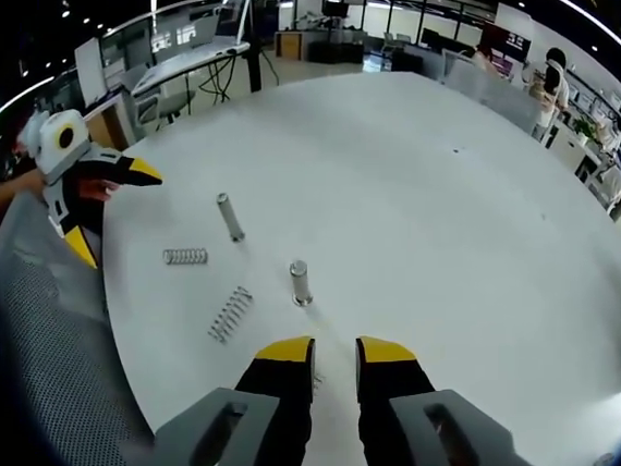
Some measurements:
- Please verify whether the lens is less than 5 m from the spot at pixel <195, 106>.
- Yep.
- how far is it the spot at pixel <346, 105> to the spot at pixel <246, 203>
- 36.2 cm.
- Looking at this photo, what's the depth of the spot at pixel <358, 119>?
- 42.0 cm.
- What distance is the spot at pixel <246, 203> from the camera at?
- 27.3 cm.
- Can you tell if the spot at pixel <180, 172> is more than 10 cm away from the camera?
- Yep.
